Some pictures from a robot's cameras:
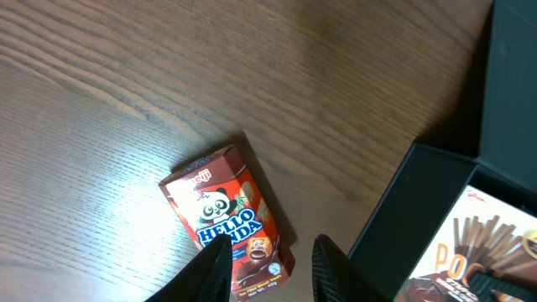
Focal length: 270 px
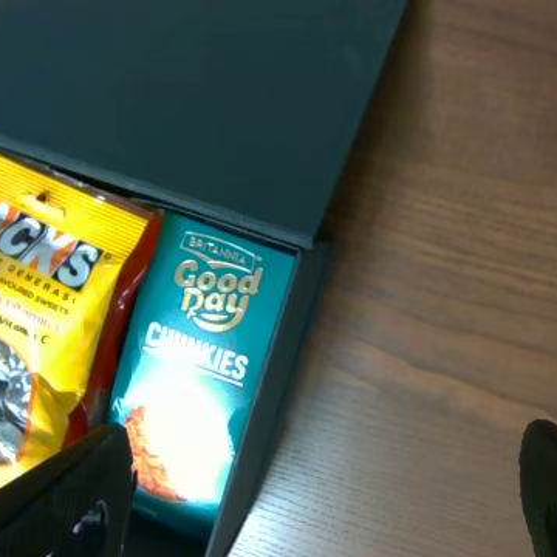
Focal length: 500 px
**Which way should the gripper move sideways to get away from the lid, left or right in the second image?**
right

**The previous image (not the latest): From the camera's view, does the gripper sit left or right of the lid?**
left

